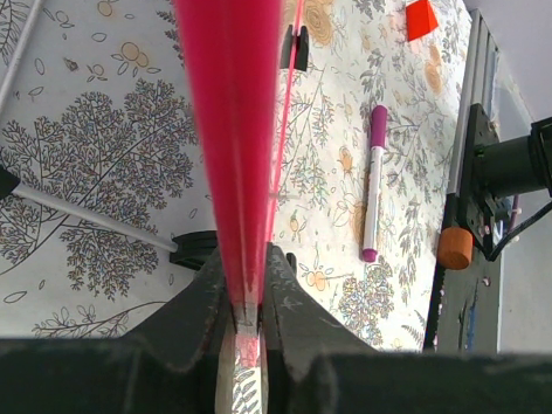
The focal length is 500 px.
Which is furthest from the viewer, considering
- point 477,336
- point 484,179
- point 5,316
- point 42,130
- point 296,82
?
point 484,179

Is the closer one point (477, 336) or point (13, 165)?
point (13, 165)

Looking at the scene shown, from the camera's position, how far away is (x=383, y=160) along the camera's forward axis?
1.437 ft

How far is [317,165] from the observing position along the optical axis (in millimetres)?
361

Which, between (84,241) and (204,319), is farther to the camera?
(84,241)

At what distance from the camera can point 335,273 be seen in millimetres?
350

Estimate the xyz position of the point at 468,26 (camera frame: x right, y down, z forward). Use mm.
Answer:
(271, -255, 712)

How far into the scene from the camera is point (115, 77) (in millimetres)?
244

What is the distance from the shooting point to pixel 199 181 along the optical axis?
10.74 inches

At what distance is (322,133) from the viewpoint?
0.38 meters

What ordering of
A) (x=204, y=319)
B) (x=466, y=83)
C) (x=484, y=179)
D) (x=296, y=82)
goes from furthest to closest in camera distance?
(x=466, y=83) → (x=484, y=179) → (x=296, y=82) → (x=204, y=319)

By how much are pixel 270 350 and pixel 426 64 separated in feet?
1.78

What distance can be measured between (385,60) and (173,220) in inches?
12.38

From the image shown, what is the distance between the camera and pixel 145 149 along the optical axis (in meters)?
0.25

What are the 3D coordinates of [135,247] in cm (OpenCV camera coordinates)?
(-6.6, 1.9, 23.4)

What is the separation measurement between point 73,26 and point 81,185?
7.8 cm

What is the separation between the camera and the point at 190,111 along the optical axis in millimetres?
278

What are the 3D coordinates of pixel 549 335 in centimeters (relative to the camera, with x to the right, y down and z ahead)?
(36.2, 17.0, 68.5)

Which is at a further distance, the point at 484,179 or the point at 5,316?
the point at 484,179

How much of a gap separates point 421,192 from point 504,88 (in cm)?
41.0

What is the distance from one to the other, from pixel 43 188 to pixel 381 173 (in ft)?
0.94

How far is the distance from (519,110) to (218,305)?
2.788 feet

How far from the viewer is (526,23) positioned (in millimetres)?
767
